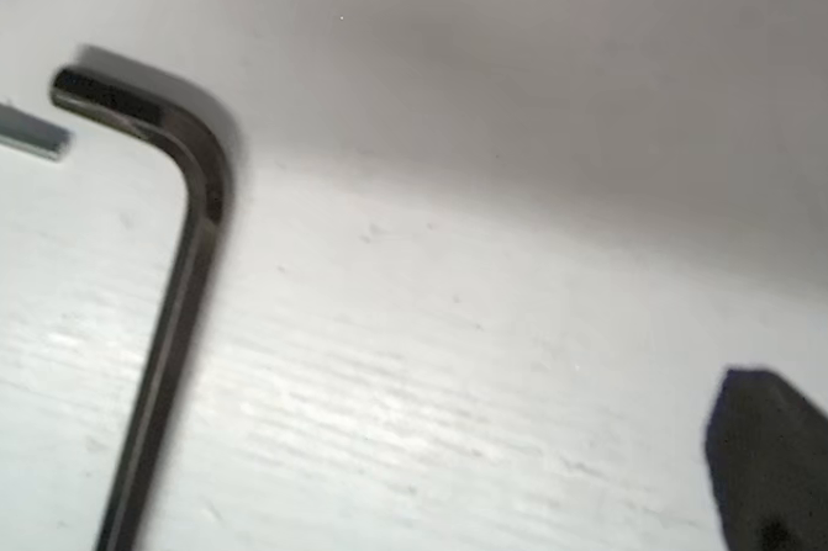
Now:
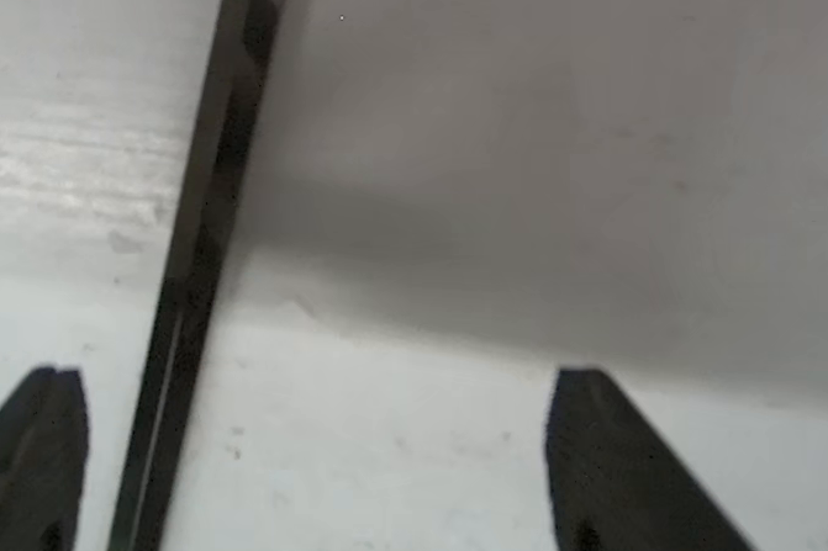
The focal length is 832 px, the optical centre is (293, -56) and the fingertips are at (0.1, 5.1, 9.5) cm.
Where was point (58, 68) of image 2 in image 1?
[64, 309]
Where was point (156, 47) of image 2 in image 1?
[127, 301]
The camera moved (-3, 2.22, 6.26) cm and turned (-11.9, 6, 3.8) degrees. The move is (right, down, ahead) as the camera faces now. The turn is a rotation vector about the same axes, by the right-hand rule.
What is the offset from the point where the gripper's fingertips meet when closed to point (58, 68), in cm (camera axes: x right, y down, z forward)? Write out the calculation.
Match in image 1: (64, 309)
Lens distortion: small, but non-square pixels can throw off triangulation
Estimated depth: about 12.0 cm
Right of the camera = (x - centre x) * depth / focal length = (58 - 293) * 12.0 / 832 = -3.4 cm
Down from the camera = (y - centre y) * depth / focal length = (68 - (-56)) * 12.0 / 832 = 1.8 cm
Offset = (right, down, depth) - fingertips = (-3.4, 1.8, 12.0) - (0.1, 5.1, 9.5) = (-3.5, -3.3, 2.5) cm
Between the fingers? no
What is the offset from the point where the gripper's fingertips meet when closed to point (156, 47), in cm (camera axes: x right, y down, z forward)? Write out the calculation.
Match in image 1: (127, 301)
Lens distortion: small
With the camera's turn undone = (127, 301) rotated by (11.9, -6, -3.8) degrees = (66, 129)
Disparity in x = 66 - 156 = -90 px
Pixels from centre = 66 - 293 = -227 px
Depth = (focal length * move right - pixels from centre * move ahead) / disparity = (832 * (-3) - (-227) * 6.26) / (-90) = (-2496 - (-1421.02)) / (-90) = -1074.98 / (-90) = 11.9 cm
Right of the camera = (x - centre x) * depth / focal length = (156 - 293) * 11.9 / 832 = -2.0 cm
Down from the camera = (y - centre y) * depth / focal length = (47 - (-56)) * 11.9 / 832 = 1.5 cm
Offset = (right, down, depth) - fingertips = (-2.0, 1.5, 11.9) - (0.1, 5.1, 9.5) = (-2.1, -3.6, 2.4) cm
Between the fingers? no
